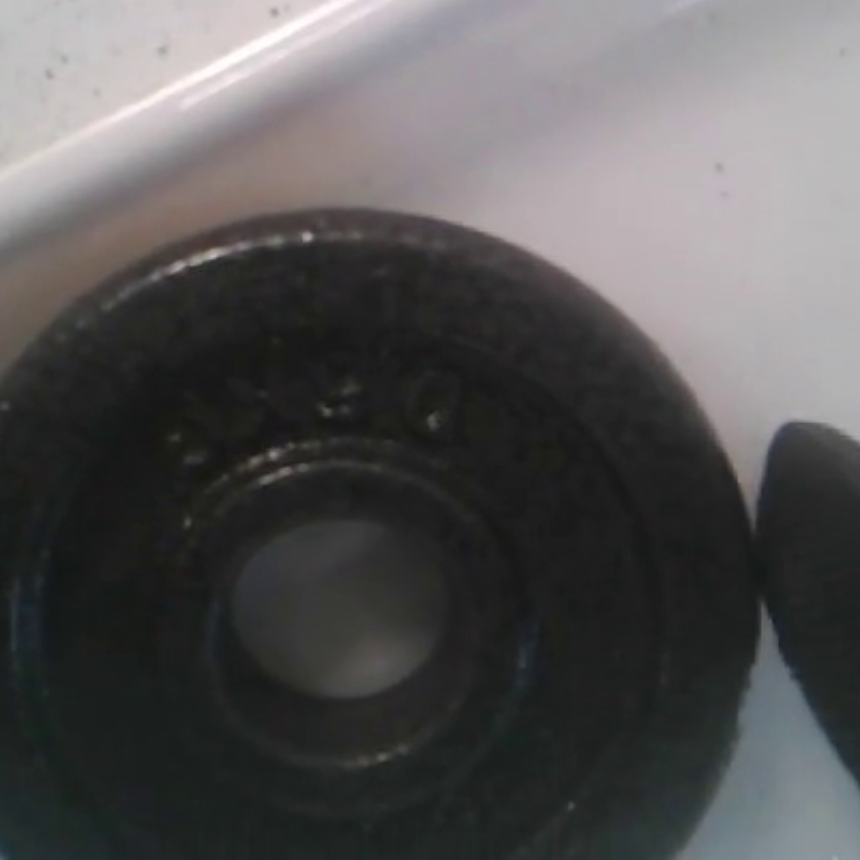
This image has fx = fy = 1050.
Question: How much should the claw move across and up or down to aim at the seated black disc at (399, 372)? (in centimetres)
Answer: 0.8 right, then 3.0 up

Question: what correction lines the end effector up with the tray at (708, 76)? horizontal and vertical
(in centimetres)
Answer: 4.5 right, then 5.3 up

Question: Forward gap along the tool axis between gripper tips and the tray at (708, 76)? (in centimetres) Just the number.
Answer: 2.2

Question: Please tell me the depth of the seated black disc at (399, 372) as seen from the camera. (in centimetres) Just the number.
Answer: 10.1

